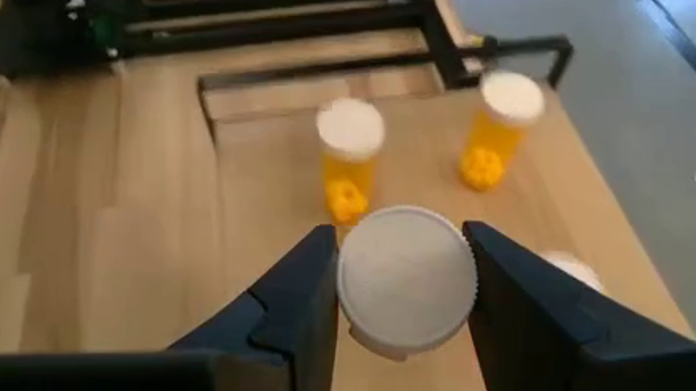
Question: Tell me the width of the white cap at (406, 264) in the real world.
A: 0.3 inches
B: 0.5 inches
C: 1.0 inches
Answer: C

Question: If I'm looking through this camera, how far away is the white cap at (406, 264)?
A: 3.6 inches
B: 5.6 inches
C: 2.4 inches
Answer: A

